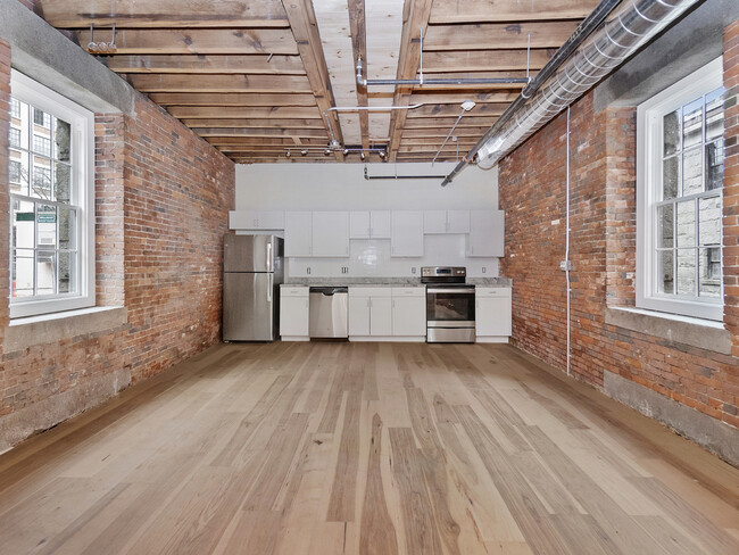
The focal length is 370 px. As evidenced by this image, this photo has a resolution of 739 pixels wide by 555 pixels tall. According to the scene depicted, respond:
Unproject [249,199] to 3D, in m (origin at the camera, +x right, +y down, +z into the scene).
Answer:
(-2.01, -1.31, 6.27)

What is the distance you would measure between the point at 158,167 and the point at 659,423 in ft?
16.7

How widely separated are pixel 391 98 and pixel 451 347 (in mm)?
3375

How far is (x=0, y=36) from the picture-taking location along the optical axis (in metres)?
2.30

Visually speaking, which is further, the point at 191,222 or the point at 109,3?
the point at 191,222

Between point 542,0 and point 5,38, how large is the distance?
3.48 metres

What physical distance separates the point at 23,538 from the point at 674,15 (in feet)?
12.9

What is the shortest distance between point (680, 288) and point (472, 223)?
3198mm

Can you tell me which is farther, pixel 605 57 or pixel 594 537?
pixel 605 57

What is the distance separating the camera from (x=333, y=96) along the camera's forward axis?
13.0 ft

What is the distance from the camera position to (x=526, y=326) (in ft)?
16.5

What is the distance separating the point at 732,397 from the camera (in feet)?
7.15

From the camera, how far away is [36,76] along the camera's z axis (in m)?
2.75

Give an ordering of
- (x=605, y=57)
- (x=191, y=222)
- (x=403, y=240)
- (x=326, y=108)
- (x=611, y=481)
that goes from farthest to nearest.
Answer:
1. (x=403, y=240)
2. (x=191, y=222)
3. (x=326, y=108)
4. (x=605, y=57)
5. (x=611, y=481)

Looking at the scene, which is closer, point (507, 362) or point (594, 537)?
point (594, 537)

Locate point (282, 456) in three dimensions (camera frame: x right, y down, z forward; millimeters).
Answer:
(-525, 1081, 2252)

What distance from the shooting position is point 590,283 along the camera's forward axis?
3.55 m

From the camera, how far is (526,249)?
5.05 meters

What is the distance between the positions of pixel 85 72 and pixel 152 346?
252 cm

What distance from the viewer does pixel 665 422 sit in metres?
2.66

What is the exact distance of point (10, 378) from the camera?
2.39m

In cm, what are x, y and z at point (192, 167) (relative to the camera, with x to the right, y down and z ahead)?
(-227, -141, 479)

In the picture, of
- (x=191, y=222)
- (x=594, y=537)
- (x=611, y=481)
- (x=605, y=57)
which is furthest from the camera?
(x=191, y=222)
